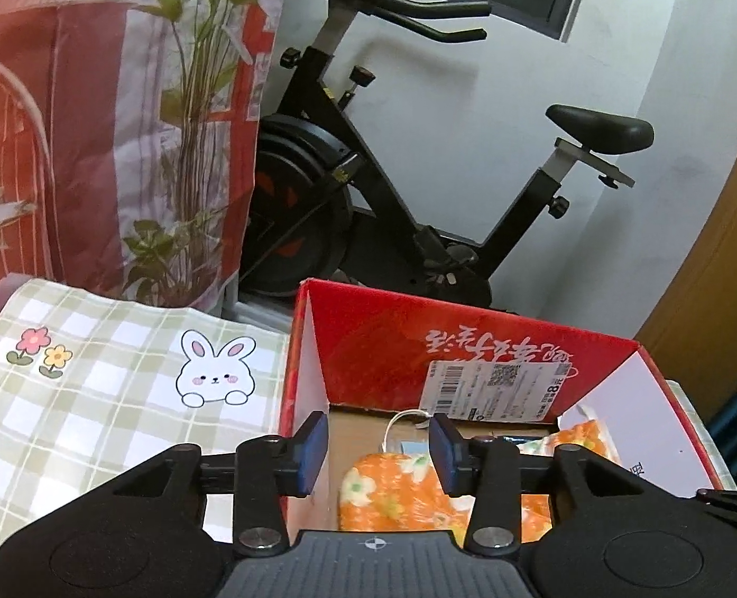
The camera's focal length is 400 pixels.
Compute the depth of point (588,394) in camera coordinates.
~13.0 in.
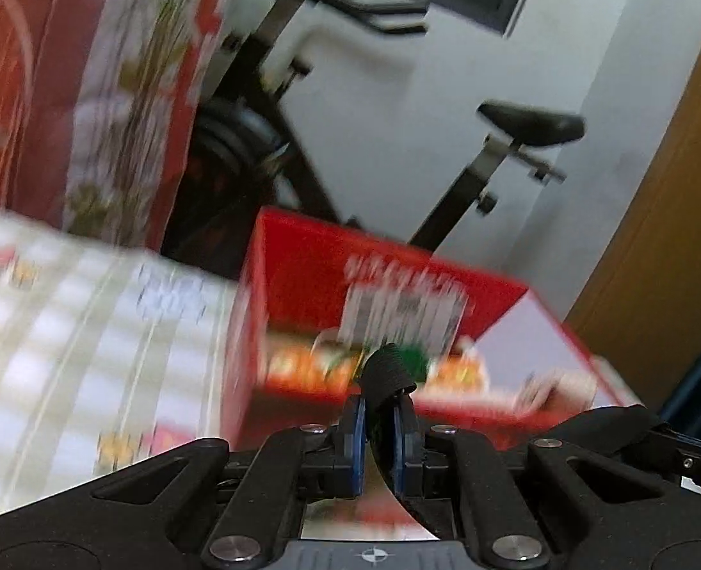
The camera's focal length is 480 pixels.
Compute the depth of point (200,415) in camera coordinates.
~14.3 in.
